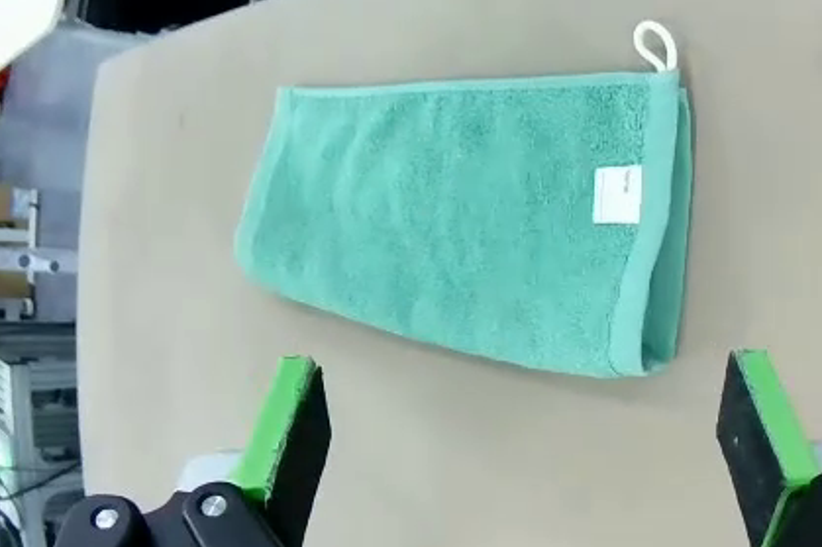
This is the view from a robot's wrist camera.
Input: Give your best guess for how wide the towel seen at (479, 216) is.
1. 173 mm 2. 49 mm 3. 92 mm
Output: 1.
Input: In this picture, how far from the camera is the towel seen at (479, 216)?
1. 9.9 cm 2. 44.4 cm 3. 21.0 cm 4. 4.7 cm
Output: 2.
